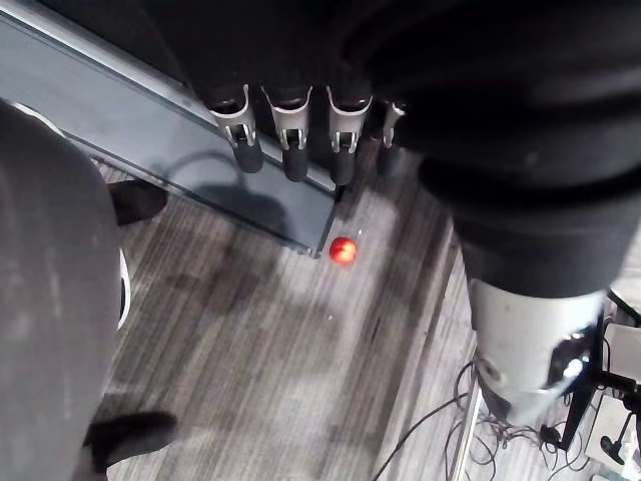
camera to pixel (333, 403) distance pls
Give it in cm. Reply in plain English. 69.8 centimetres from the camera.
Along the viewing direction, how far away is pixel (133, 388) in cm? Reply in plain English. Roughly 53.9 centimetres.
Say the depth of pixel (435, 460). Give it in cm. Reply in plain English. About 82.6 centimetres from the camera.
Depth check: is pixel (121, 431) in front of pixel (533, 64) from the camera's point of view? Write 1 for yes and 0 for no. 0
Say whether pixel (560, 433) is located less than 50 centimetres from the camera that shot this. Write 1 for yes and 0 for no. 0
